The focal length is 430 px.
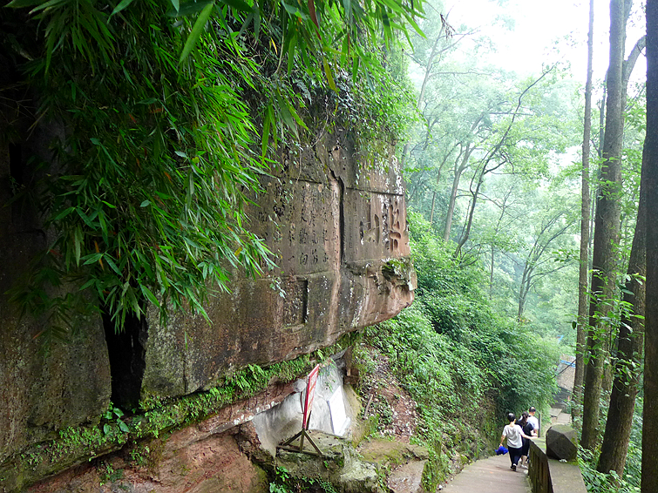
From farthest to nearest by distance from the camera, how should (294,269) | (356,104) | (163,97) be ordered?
1. (356,104)
2. (294,269)
3. (163,97)

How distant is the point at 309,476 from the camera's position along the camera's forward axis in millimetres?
4649

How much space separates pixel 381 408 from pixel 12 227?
670 cm

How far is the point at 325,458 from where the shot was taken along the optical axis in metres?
4.74

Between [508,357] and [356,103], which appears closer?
[356,103]

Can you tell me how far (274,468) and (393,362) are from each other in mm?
4950

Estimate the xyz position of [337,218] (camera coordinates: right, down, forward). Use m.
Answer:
(0.10, -0.32, 4.85)

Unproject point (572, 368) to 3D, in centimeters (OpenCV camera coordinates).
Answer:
(1751, 875, 3041)

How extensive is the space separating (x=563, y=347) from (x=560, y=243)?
5.31 metres

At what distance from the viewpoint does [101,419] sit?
117 inches

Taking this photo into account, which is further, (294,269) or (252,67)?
(294,269)

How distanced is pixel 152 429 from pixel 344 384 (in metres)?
4.70

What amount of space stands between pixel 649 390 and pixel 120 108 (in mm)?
5155

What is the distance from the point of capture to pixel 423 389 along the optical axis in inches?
355

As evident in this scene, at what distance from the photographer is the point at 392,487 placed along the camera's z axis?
5.47m

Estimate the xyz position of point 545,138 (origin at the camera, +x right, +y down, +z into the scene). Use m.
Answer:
(8.32, -4.17, 16.29)

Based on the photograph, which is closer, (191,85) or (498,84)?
(191,85)

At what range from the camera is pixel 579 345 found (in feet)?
25.5

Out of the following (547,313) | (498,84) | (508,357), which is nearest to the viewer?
(508,357)

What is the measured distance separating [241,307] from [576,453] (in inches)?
205

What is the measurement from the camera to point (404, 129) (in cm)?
616

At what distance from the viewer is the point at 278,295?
4.06m

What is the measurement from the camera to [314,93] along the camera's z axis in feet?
14.5
